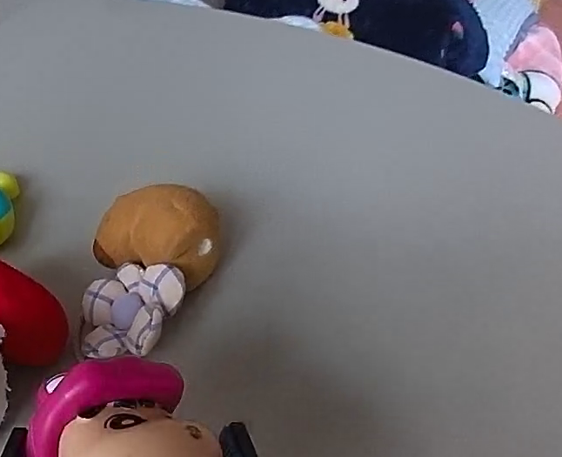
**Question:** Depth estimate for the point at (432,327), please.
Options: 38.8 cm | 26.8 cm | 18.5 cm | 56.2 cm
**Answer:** 18.5 cm

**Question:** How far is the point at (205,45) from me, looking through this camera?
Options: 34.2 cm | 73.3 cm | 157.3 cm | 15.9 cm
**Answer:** 34.2 cm

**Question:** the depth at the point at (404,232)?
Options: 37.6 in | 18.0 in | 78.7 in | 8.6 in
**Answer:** 8.6 in

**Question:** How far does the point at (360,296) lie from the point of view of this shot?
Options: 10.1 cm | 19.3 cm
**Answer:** 19.3 cm

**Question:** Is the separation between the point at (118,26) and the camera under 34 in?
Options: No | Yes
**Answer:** Yes

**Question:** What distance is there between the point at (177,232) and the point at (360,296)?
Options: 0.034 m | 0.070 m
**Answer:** 0.070 m

